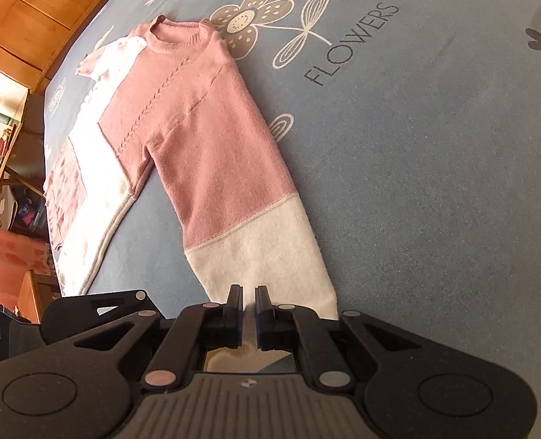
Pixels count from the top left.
The depth at the blue flower-printed bedsheet at 437,151 is 19.9cm.
Pixel 478,172 has a depth from the camera of 18.0cm.
Ranking pixel 399,67 and pixel 269,69 by depth, the farther comes out as pixel 269,69.
Pixel 316,222 and pixel 142,281 differ in depth, and the closer of them is pixel 316,222.
distance from the colour-blocked wool sweater at 179,111 to the blue flower-printed bedsheet at 437,151 is roughly 30.1cm
The colour-blocked wool sweater at 179,111 has a depth from the camera of 35.2cm.
Pixel 215,79 is at a depth of 32.6cm.
In this image, the depth of pixel 395,228 is roughly 20.5cm.
